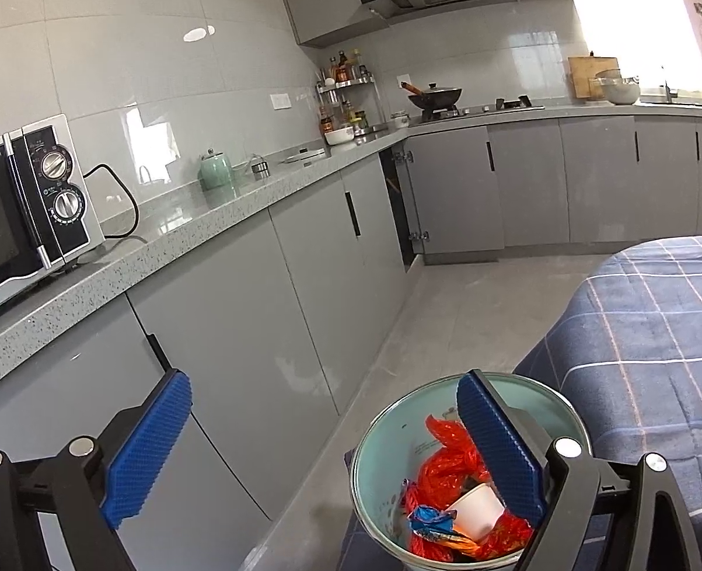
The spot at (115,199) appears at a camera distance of 95.2cm.
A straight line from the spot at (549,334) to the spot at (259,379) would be 57.0cm long.
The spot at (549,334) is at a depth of 40.4cm.
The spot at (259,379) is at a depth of 73.4cm.
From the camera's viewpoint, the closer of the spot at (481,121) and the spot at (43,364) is the spot at (43,364).
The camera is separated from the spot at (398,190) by 191.9cm.
